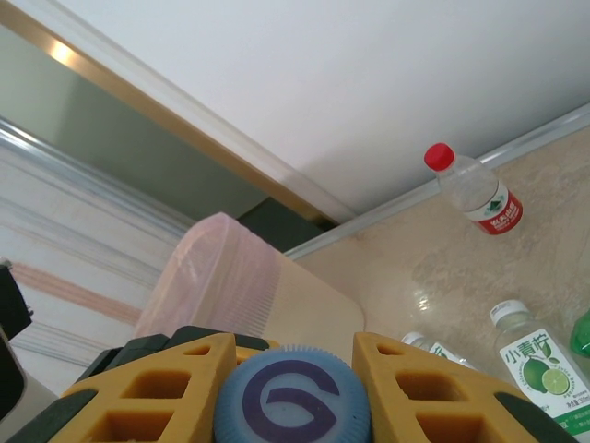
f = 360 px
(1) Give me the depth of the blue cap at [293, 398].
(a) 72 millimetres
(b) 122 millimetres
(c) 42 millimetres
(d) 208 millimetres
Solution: (a)
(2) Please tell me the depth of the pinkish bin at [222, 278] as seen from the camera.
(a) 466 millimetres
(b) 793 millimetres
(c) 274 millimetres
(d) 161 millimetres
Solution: (a)
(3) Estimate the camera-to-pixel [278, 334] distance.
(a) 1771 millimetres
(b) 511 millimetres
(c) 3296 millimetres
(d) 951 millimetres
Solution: (b)
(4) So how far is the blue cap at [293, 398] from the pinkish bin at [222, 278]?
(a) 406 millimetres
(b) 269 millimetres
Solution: (a)
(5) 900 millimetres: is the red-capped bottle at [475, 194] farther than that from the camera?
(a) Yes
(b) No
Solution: (b)
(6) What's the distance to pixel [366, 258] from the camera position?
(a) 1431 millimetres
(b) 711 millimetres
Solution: (b)
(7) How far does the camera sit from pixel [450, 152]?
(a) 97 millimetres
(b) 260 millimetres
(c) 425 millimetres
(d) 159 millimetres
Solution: (c)
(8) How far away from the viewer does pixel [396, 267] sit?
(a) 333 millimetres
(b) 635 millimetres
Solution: (b)
